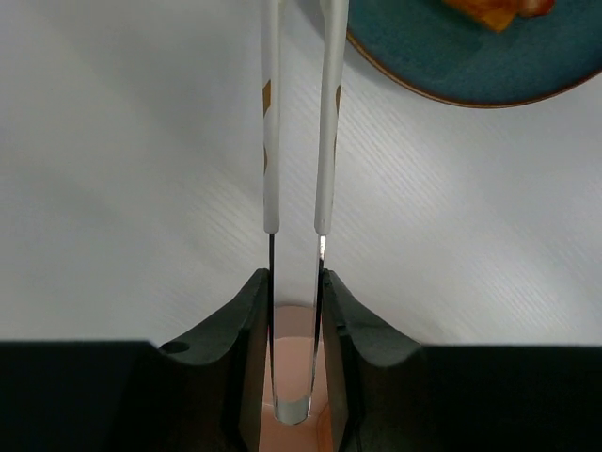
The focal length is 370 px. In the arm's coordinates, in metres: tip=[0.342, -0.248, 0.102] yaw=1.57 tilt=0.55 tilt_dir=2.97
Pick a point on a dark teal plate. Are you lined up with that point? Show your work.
Dark teal plate: at (423, 42)
Where the gripper would land: (285, 213)
Gap right in the image ~ 0.070 m
Gap up in the image ~ 0.097 m
Image right, in the arm's axes = (cos(yaw), sin(yaw)) = (cos(1.57), sin(1.57)) = (0.001, 1.000)
Image up, in the arm's axes = (-sin(yaw), cos(yaw)) = (-1.000, 0.001)
Move = gap right * image right + gap up * image up = 0.070 * (0.001, 1.000) + 0.097 * (-1.000, 0.001) = (-0.097, 0.070) m
Goal = tip + move = (0.342, -0.248) + (-0.097, 0.070) = (0.245, -0.178) m
Length of the move = sqrt((-0.097)**2 + 0.070**2) = 0.120 m
Lined up (within 0.02 m)? 0.120 >= 0.02, so no
